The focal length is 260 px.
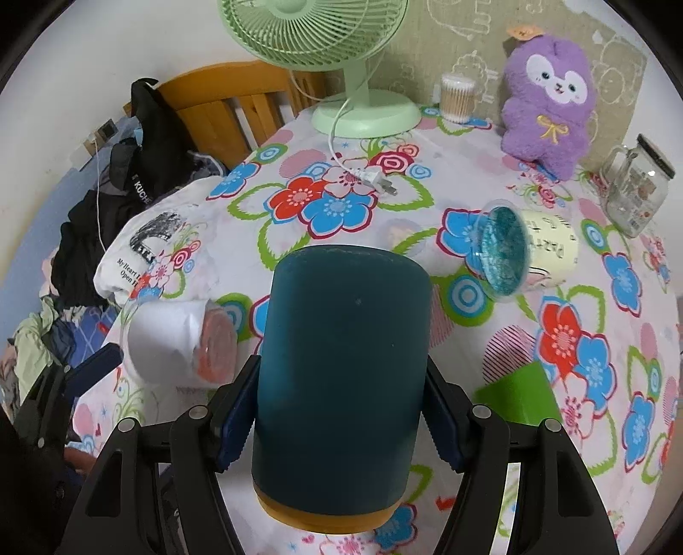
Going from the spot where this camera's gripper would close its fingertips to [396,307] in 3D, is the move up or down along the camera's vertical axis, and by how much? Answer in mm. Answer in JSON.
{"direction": "up", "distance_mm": 32}

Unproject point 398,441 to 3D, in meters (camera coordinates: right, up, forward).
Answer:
(0.020, -0.050, 0.077)

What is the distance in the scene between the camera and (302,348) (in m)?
0.08

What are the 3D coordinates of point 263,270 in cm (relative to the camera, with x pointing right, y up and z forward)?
(-7.0, 2.1, 23.4)

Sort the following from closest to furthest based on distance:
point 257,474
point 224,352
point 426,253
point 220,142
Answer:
point 257,474 → point 224,352 → point 426,253 → point 220,142

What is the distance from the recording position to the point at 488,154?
0.914 feet

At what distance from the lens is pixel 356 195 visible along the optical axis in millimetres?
262

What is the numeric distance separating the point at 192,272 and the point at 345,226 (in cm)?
16.7

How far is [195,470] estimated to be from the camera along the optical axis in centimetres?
4.9

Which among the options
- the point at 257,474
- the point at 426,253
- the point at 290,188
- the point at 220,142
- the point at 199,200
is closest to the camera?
the point at 257,474

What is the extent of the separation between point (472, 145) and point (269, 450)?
1.298ft

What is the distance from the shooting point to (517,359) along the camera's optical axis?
165mm

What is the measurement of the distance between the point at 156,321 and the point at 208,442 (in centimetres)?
12.2

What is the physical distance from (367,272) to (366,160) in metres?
0.26

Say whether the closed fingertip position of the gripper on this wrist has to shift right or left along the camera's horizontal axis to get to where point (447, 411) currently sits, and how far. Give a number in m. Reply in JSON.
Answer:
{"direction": "right", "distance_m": 0.035}

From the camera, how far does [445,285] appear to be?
0.663ft

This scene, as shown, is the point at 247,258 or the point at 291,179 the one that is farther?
the point at 291,179

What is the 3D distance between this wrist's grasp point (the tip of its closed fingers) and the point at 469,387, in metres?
0.10

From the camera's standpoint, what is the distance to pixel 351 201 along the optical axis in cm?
25.9

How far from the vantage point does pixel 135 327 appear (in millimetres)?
144

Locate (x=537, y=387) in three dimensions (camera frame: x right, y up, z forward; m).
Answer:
(0.114, -0.055, 0.112)

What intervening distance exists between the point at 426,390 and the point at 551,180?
0.35 meters

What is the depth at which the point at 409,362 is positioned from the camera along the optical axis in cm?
8.5

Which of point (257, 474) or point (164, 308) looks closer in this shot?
point (257, 474)

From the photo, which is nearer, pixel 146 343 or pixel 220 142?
pixel 146 343

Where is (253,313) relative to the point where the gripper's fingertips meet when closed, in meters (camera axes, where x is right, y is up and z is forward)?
(-0.074, 0.019, 0.086)

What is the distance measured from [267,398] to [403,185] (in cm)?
25.3
